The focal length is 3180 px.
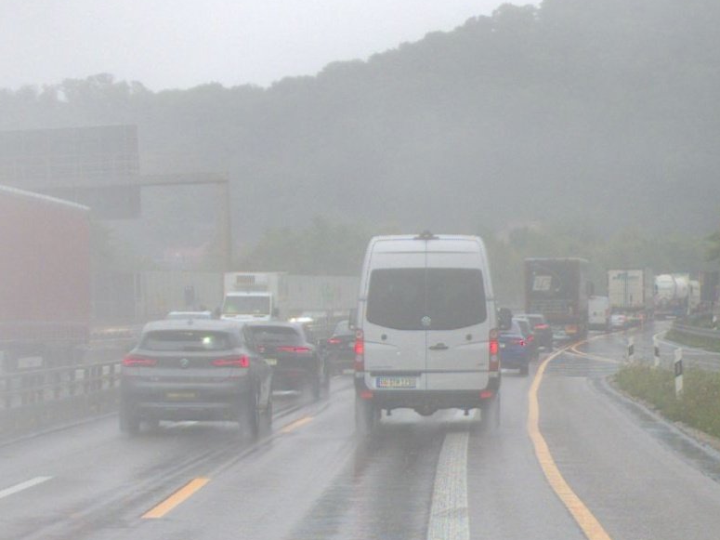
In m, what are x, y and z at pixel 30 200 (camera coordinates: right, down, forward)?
(-6.34, -1.33, 61.26)

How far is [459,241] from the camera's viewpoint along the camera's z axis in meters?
41.9

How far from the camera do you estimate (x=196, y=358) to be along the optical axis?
133 ft

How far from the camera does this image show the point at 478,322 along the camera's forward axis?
41.7 metres

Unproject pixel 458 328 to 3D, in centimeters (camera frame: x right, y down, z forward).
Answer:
(130, 76, 4170)

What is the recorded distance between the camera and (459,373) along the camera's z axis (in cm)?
4166

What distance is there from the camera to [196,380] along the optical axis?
40.6 meters

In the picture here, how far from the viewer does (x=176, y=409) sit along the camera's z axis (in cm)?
4092

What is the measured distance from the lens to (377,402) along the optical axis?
4158 centimetres

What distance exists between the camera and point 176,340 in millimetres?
40558

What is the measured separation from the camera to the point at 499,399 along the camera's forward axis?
137 ft
